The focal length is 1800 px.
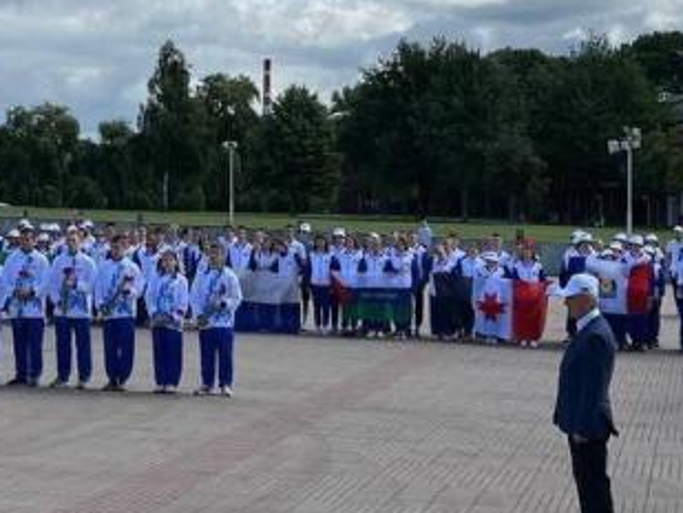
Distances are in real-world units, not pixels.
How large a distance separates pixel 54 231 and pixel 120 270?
19.3ft

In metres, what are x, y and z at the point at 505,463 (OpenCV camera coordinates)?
(1.43, 1.84, 16.71)

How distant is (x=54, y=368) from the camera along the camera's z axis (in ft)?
85.4

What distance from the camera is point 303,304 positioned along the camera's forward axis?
3519 centimetres

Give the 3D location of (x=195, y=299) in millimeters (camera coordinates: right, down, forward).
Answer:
(-1818, 542, 22544)

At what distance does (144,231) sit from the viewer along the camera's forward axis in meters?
33.1

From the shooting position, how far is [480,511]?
1393 centimetres

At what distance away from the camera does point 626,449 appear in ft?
58.7

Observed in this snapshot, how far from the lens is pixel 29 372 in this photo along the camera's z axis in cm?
2370

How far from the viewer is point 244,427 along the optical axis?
61.7 ft

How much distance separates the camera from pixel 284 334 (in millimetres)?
32864

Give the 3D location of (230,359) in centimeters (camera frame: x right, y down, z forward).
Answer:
(-135, 125, 2213)

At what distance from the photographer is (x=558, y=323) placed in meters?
37.6
